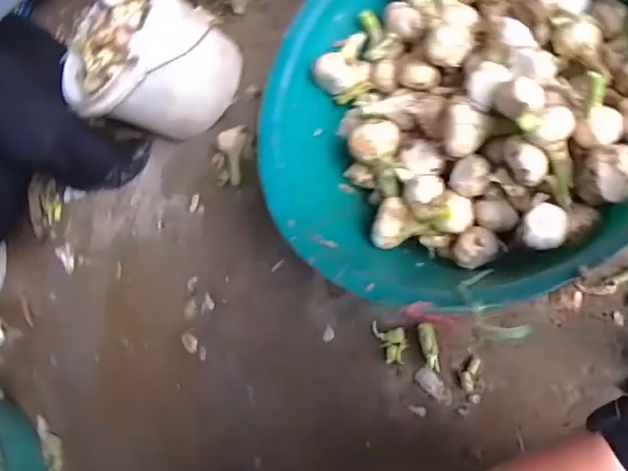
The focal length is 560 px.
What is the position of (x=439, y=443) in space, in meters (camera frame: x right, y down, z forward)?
(0.158, 0.275, 0.686)

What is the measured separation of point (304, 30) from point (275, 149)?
175 mm

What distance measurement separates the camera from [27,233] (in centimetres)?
138.4

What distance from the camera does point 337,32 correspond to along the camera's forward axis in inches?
29.40

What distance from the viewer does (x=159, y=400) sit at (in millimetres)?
988

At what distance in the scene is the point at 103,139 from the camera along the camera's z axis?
1056 mm

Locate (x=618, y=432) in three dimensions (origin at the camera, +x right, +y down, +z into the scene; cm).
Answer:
(17.0, 11.3, 26.8)

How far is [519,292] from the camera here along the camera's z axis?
1.577 feet

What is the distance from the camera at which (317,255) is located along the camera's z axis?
2.098 ft

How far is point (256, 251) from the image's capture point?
91.3cm

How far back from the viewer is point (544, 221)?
54.7cm

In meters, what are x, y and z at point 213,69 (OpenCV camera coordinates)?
(-0.195, -0.301, 0.983)

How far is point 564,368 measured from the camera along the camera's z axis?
60.7cm

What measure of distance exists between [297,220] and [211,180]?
14.81 inches
